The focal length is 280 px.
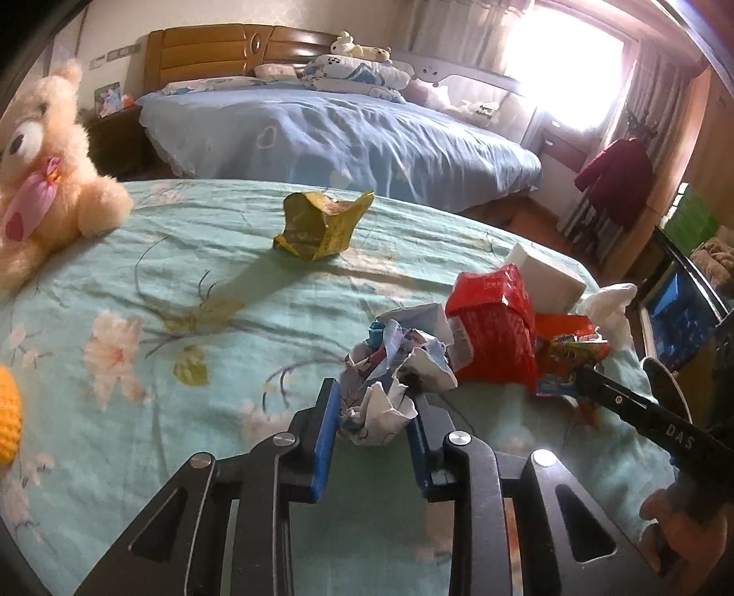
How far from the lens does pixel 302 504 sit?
0.326 feet

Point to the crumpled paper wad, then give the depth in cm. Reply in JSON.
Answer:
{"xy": [399, 366], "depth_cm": 10.4}

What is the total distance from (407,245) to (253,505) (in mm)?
231

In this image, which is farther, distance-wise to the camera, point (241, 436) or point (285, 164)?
point (285, 164)

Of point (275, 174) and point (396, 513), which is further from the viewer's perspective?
point (275, 174)

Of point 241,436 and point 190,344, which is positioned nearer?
point 241,436

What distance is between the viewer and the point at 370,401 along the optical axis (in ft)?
0.307

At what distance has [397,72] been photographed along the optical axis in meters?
1.234

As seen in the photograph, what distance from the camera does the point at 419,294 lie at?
206mm

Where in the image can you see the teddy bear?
(41,169)

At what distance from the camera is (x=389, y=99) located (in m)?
1.321

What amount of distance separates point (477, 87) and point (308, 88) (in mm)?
1164

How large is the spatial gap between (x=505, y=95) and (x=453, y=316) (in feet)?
6.654

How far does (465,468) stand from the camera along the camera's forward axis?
65mm

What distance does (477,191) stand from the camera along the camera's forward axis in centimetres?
74.3

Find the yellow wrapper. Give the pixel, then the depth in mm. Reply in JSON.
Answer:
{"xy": [321, 224], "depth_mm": 179}

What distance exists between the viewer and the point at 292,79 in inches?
61.42

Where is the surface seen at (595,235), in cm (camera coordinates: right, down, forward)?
(186.5, -66.1, 175.2)

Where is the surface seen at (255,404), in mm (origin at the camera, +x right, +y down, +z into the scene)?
(-57, 44, 126)

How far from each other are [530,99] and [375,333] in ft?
6.614

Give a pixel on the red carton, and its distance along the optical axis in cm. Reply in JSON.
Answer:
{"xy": [493, 330], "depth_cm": 14.1}
